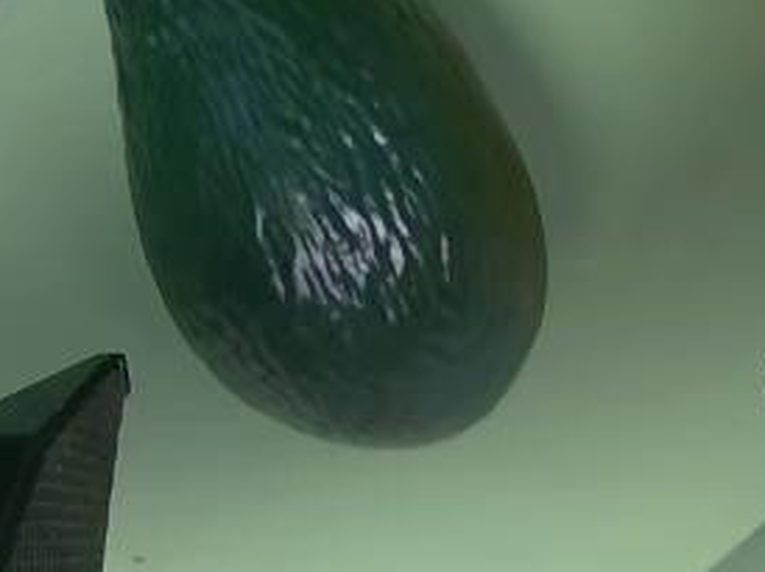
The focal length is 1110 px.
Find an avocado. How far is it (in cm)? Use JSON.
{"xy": [333, 199], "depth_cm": 14.8}
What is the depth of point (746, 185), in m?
0.217
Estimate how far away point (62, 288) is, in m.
0.197
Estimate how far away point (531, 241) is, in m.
0.167
